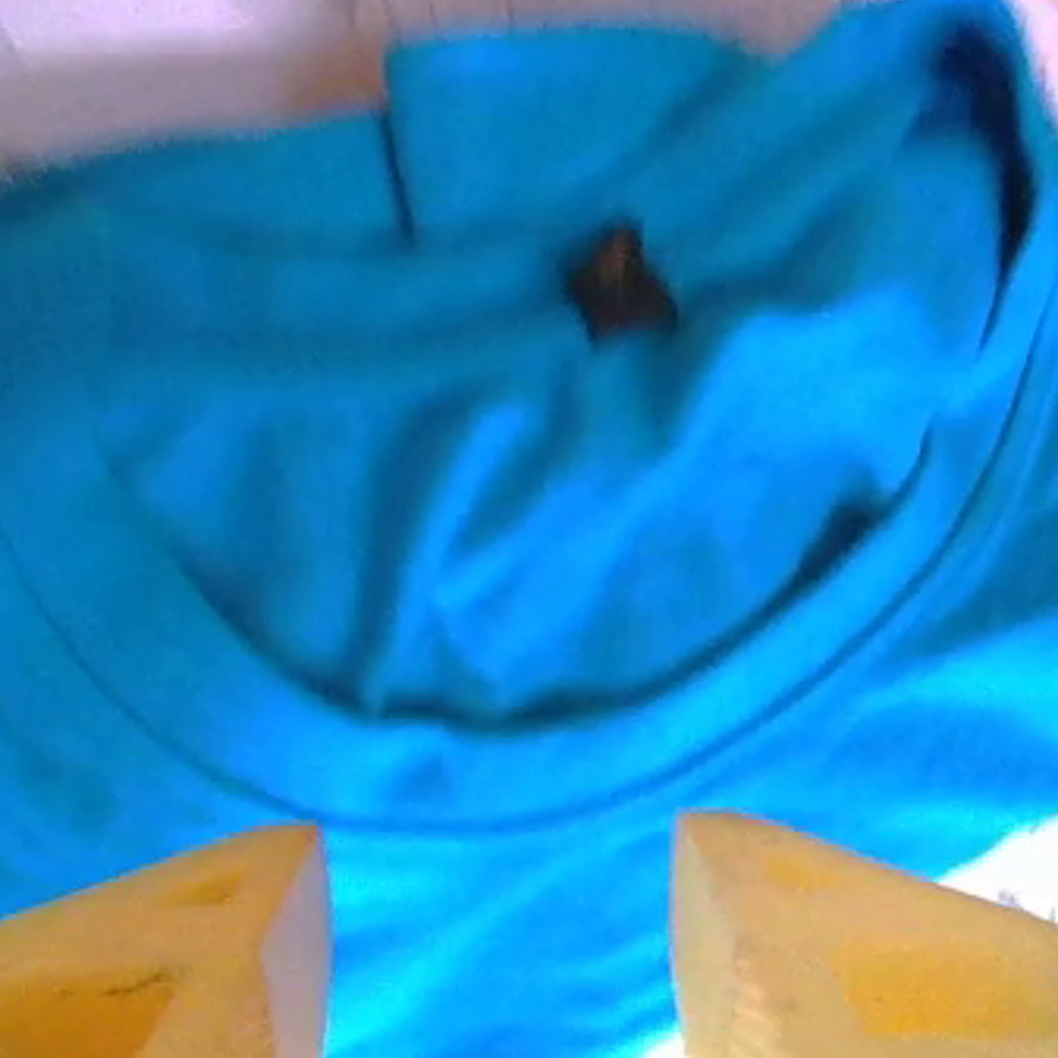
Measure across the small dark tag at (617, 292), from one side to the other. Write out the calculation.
Actual span ≈ 1.3 cm
Edge pixels: (594, 248), (637, 328)
Span in pixels = sqrt((637 - 594)^2 + (328 - 248)^2) = 91 px
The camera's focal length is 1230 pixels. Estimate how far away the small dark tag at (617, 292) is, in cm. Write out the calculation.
Distance from the camera = focal length * actual span / span in pixels = 1230 * 1.3 / 91 = 17.6 cm
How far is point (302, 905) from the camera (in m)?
0.083
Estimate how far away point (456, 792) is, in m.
0.165
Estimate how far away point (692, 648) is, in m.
0.181
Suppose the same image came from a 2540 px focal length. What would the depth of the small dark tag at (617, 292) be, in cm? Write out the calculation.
Distance from the camera = focal length * actual span / span in pixels = 2540 * 1.3 / 91 = 36.3 cm
